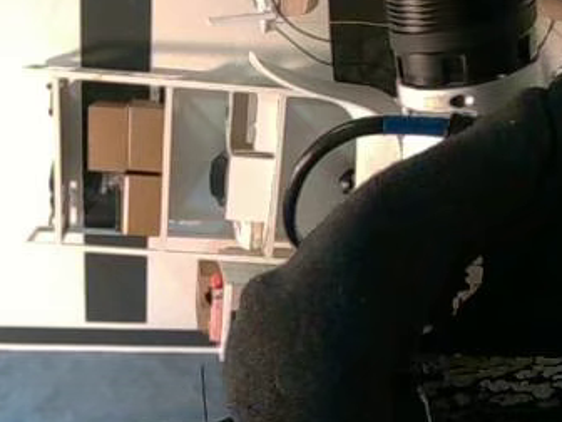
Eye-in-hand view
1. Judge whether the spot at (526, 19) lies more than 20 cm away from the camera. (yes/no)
Yes
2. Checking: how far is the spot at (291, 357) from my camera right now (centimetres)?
That's 6.9 cm.
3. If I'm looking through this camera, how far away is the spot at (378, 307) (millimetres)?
Maybe 73 mm.
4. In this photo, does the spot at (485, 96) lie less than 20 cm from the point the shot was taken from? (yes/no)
No
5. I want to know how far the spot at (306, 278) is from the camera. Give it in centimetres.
About 7.4 cm from the camera.
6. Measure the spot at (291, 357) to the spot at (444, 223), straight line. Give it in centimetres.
I get 2.7 cm.
